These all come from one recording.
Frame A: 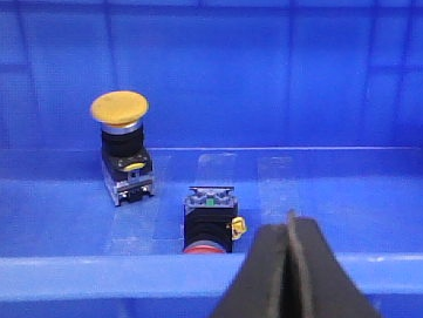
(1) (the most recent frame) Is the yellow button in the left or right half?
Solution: left
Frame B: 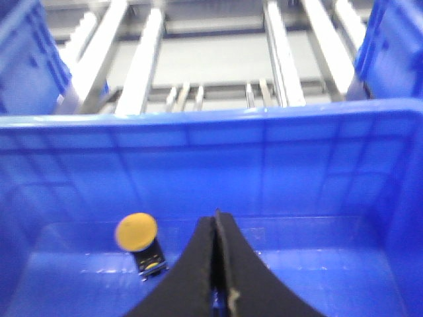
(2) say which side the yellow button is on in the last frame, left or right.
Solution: left
